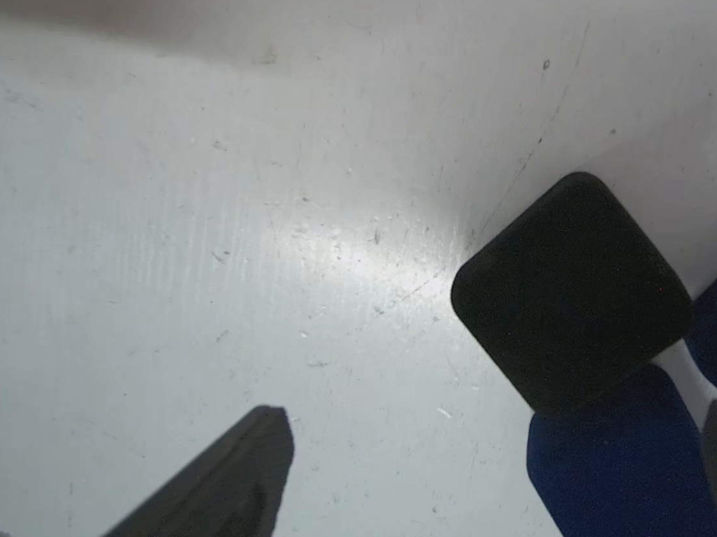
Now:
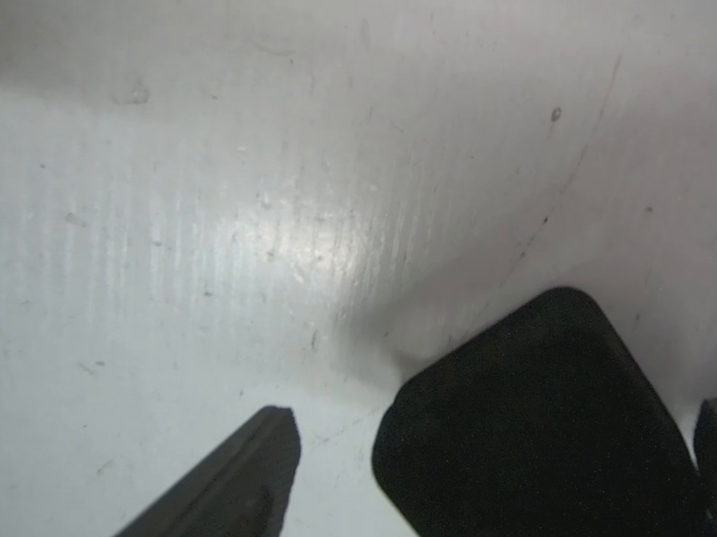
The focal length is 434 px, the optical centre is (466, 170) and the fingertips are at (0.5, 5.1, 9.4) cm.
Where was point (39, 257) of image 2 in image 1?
[193, 173]
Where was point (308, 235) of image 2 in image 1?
[376, 154]
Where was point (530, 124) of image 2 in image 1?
[528, 71]
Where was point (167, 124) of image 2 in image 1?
[286, 77]
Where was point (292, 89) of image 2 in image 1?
[369, 52]
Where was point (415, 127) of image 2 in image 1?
[451, 75]
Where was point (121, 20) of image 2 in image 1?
[261, 8]
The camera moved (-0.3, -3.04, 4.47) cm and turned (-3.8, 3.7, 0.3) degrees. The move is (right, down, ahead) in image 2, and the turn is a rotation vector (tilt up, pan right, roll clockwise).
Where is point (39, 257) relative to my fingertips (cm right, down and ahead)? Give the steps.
Match in image 1: (193, 173)
Lens distortion: small
With the camera's turn undone = (193, 173) rotated by (3.8, -3.7, -0.3) degrees = (152, 145)
Parallax in x = 152 - 39 = 113 px
Pixels from centre = 152 - 466 = -314 px
Depth = (focal length × move right - pixels from centre × move ahead) / parallax = (434 × (-0.3) - (-314) × 4.47) / 113 = (-130.2 - (-1403.58)) / 113 = 1273.38 / 113 = 11.3 cm
Right of the camera ≈ -11.2 cm
Down from the camera ≈ 2.1 cm
From the fingertips = (right, down, depth) - fingertips = (-11.2, 2.1, 11.3) - (0.5, 5.1, 9.4) = (-11.7, -3.0, 1.9) cm
Between the fingers? no
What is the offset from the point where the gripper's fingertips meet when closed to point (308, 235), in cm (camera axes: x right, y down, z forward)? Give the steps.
Match in image 1: (376, 154)
Lens distortion: small
With the camera's turn undone = (376, 154) rotated by (3.8, -3.7, -0.3) degrees = (346, 125)
Parallax in y = 125 - 235 = -110 px
Pixels from centre = 125 - 170 = -45 px
Depth = (focal length × move down - pixels from centre × move ahead) / parallax = (434 × (-3.04) - (-45) × 4.47) / (-110) = (-1319.36 - (-201.15)) / (-110) = -1118.21 / (-110) = 10.2 cm
Right of the camera = (x - centre x) × depth / focal length = (308 - 466) × 10.2 / 434 = -3.7 cm
Down from the camera = (y - centre y) × depth / focal length = (235 - 170) × 10.2 / 434 = 1.5 cm
From the fingertips = (right, down, depth) - fingertips = (-3.7, 1.5, 10.2) - (0.5, 5.1, 9.4) = (-4.2, -3.6, 0.8) cm
Between the fingers? no
